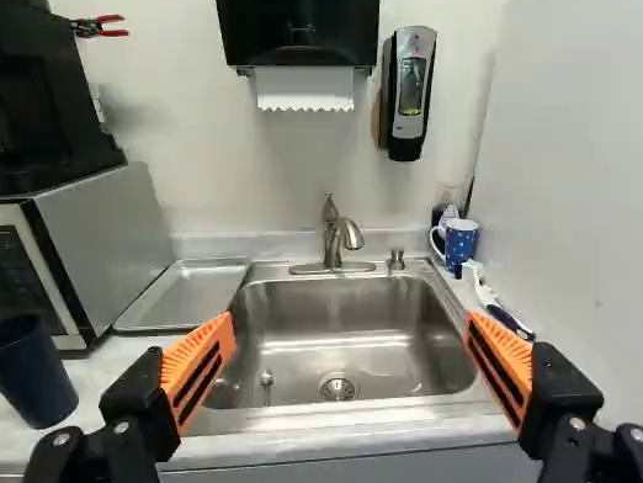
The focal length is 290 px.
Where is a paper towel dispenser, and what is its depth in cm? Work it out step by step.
Position in the image: (298, 5)
Edges: (218, 8), (377, 8)
Size in pixels = 377 − 218 = 159 px
True size ≈ 28.5 cm
Distance from the camera = focal length × true size / size in pixels = 290 × 28.5 / 159 = 52.0 cm
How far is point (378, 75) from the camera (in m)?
0.78
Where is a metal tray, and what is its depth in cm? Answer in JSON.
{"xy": [194, 290], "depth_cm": 79.9}
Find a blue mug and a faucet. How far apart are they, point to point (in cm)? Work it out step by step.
Blue mug: at (460, 231), depth ≈ 80.4 cm
Faucet: at (341, 231), depth ≈ 67.6 cm
Gap across the image ≈ 32.1 cm
Depth gap = 80.4 − 67.6 = 12.8 cm
Straight-line distance = √(gap across the image² + depth gap²) = √(32.1² + 12.8²) = 34.6 cm
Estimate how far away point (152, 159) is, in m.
0.82
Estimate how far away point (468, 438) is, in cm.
45.0
